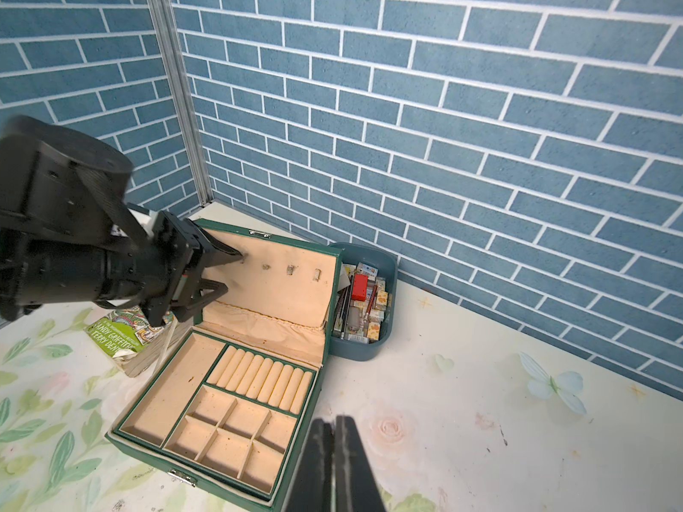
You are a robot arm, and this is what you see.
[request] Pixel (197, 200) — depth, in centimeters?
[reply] About 89 centimeters.
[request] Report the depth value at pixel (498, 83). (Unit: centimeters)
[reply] 44 centimeters or so.
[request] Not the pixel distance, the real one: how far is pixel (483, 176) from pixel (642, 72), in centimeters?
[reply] approx 20 centimeters
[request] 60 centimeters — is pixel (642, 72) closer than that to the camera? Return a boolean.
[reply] True
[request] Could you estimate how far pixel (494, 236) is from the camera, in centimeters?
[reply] Estimated at 55 centimeters.
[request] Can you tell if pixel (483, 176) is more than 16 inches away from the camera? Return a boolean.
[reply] True
